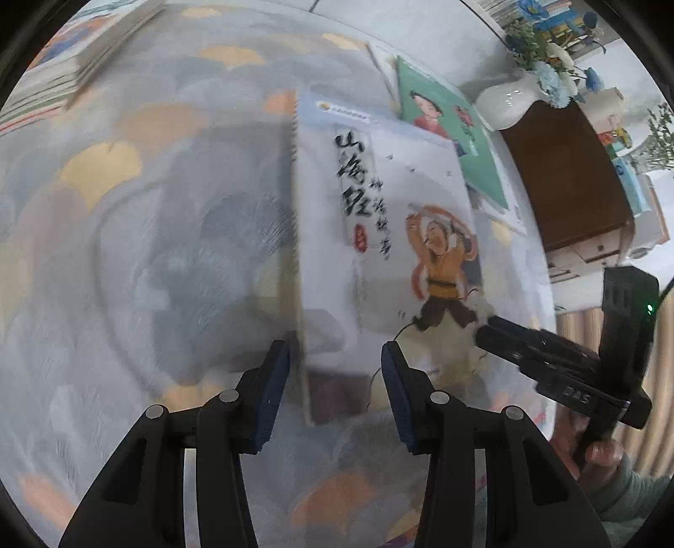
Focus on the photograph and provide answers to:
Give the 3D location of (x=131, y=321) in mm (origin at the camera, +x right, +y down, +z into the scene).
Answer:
(-99, 20, 97)

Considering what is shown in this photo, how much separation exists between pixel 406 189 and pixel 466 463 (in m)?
0.18

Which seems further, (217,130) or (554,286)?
(554,286)

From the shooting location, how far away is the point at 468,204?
22.0 cm

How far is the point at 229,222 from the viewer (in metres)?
0.13

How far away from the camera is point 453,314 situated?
0.19 metres

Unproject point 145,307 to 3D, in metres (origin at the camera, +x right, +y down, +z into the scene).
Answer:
(-0.093, 0.013, 0.103)

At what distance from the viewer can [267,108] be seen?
0.517 feet

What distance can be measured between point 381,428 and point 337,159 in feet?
0.60

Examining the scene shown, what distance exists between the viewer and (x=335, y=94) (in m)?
0.19

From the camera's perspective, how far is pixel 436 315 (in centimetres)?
18.2

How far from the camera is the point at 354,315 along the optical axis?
0.15 meters

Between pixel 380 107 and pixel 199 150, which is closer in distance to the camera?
pixel 199 150

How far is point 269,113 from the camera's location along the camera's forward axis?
6.20 inches

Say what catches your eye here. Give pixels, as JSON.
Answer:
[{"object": "dark wooden cabinet", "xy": [568, 177]}, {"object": "green book", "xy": [455, 139]}]

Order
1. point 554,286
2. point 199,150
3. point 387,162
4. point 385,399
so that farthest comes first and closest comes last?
point 554,286 → point 387,162 → point 385,399 → point 199,150

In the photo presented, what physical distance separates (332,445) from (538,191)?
61.2cm

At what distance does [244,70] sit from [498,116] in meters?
0.49
